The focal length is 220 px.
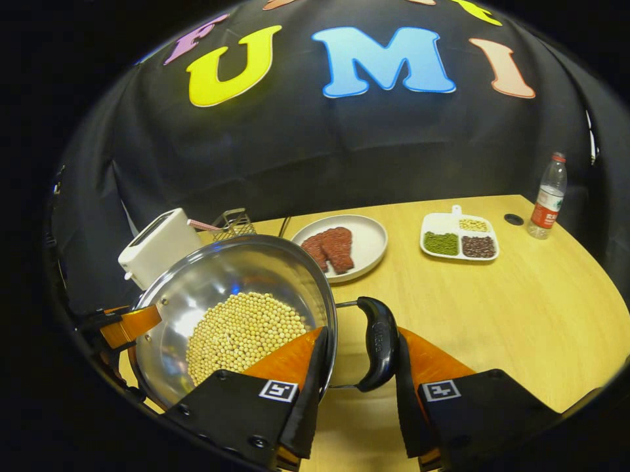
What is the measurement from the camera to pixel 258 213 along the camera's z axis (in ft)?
2.236

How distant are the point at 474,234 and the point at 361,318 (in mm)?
300

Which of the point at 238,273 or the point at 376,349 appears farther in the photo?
the point at 238,273

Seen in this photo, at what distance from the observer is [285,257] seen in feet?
0.695

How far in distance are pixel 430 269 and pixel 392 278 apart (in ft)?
0.237

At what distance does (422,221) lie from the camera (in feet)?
1.490

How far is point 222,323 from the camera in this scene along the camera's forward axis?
21.5 centimetres

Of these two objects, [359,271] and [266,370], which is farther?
[359,271]

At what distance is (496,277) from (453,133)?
17.57 inches

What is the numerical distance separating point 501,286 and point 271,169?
63.5cm

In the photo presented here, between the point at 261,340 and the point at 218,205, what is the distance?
0.626 m

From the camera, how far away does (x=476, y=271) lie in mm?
283

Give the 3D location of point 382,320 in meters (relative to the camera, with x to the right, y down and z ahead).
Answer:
(0.038, 0.057, 0.111)

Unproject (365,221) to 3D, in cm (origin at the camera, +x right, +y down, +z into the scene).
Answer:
(11.5, -3.9, 46.8)

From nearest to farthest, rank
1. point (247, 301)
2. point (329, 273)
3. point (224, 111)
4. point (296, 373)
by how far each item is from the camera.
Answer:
point (296, 373), point (247, 301), point (329, 273), point (224, 111)

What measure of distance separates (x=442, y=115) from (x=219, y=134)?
25.16 inches

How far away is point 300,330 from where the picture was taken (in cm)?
18.7

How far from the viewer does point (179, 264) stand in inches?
9.58

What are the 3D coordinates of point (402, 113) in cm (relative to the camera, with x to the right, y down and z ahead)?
(20.6, -36.8, 42.7)

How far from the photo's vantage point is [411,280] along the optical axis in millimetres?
319

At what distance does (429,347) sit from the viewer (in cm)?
8.9

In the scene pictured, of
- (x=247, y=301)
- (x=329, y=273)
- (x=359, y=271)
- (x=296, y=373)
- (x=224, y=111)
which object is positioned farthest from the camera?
(x=224, y=111)
